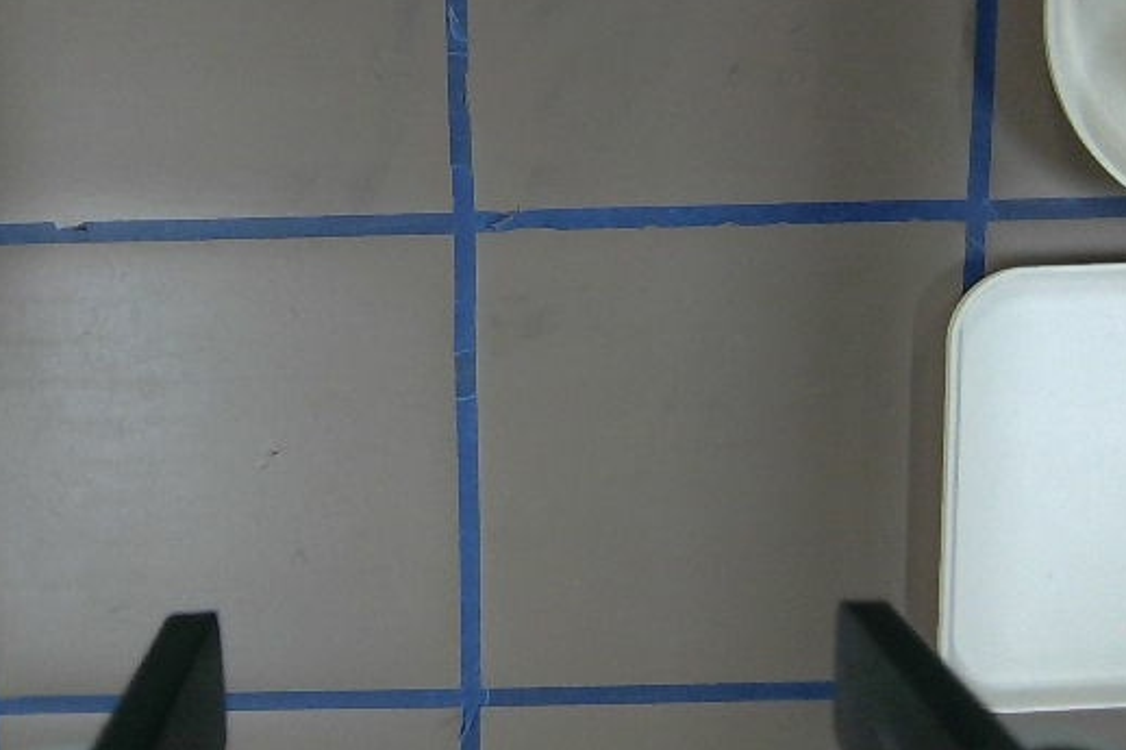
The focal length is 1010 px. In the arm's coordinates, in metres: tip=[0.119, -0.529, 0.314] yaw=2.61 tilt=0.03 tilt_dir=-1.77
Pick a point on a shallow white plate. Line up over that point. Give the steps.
Shallow white plate: pixel (1040, 503)
Where the gripper would land: (481, 329)
Error right in the image ≈ 0.268 m
Error up in the image ≈ -0.092 m
Image right, in the arm's axes = (cos(yaw), sin(yaw)) = (cos(2.61), sin(2.61)) = (-0.862, 0.507)
Image up, in the arm's axes = (-sin(yaw), cos(yaw)) = (-0.507, -0.862)
Move = error right × image right + error up × image up = 0.268 × (-0.862, 0.507) + (-0.092) × (-0.507, -0.862) = (-0.184, 0.215) m
Goal = tip + move = (0.119, -0.529) + (-0.184, 0.215) = (-0.065, -0.314) m
Length of the move = √((-0.184)² + 0.215²) = 0.283 m
Already lined up (within 0.02 m)? 0.283 ≥ 0.02, so no
